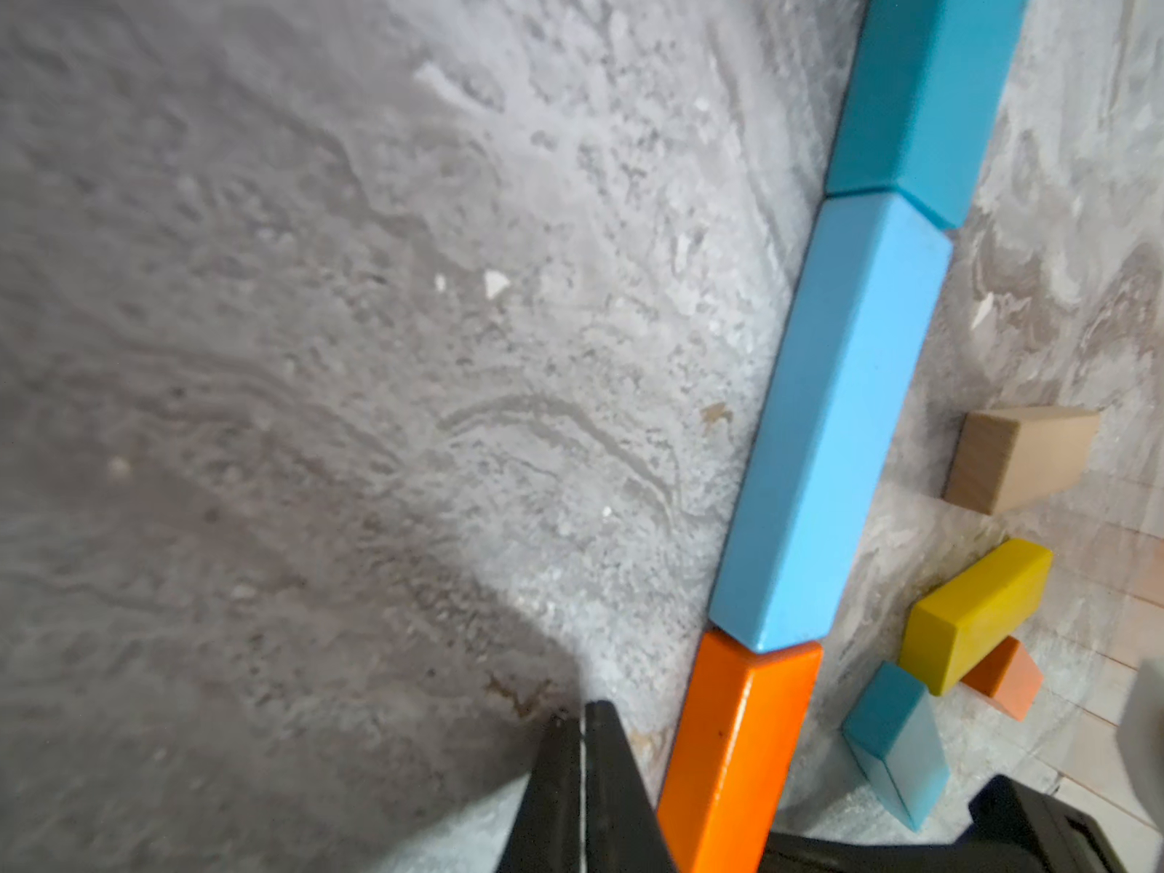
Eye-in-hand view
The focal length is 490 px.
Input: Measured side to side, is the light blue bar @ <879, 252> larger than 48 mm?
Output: No
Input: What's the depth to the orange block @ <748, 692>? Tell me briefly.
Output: About 101 mm from the camera.
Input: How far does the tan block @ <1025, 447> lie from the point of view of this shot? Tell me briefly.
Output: 155 mm or so.
